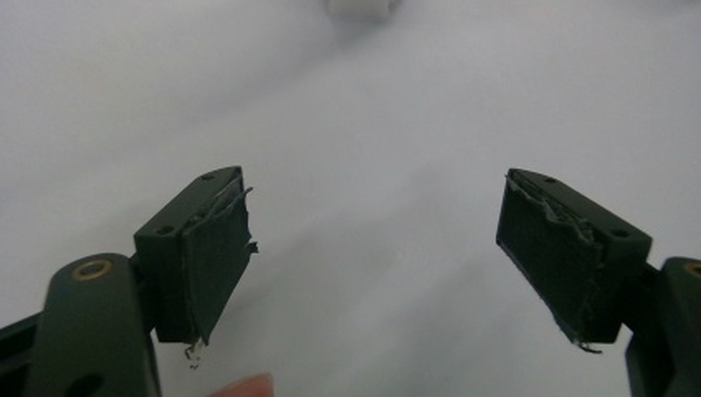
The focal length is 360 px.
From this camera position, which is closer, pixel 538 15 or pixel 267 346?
pixel 267 346

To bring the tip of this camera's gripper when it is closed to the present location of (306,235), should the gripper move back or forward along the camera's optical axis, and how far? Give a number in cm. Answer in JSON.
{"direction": "forward", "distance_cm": 2.9}

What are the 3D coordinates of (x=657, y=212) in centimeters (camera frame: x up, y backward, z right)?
(-0.6, -16.7, 14.4)

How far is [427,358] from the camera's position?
121 millimetres

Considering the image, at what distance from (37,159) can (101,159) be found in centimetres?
2.2

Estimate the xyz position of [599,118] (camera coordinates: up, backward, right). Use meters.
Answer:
(0.044, -0.193, 0.135)

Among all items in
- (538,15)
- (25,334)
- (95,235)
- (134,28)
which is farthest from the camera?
(538,15)

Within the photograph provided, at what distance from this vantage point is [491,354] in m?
0.12

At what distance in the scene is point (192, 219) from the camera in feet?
0.24

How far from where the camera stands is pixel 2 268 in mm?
117

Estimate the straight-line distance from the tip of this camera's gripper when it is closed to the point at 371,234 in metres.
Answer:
0.04

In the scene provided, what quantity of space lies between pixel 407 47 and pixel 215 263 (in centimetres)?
16.5

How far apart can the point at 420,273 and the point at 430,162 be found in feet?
0.17

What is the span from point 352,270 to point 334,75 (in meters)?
0.10

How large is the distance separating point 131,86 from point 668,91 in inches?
11.53

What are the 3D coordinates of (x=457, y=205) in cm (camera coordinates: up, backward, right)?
(-0.3, -15.3, 4.5)

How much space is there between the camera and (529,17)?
9.07 inches

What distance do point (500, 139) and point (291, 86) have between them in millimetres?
105

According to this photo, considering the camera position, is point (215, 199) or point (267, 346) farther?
point (267, 346)

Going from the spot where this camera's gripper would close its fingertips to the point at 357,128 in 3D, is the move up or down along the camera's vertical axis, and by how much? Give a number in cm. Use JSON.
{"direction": "up", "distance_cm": 2.8}

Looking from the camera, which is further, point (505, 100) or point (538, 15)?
point (538, 15)

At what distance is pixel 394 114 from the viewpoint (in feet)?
0.57

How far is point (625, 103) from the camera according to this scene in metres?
0.20

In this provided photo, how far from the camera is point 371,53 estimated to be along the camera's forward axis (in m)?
0.19

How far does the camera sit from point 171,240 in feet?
0.22

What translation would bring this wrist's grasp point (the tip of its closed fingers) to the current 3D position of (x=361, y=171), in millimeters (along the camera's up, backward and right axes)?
(7, -47, 0)

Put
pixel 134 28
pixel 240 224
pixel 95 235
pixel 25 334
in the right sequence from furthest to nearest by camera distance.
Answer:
pixel 134 28, pixel 95 235, pixel 240 224, pixel 25 334
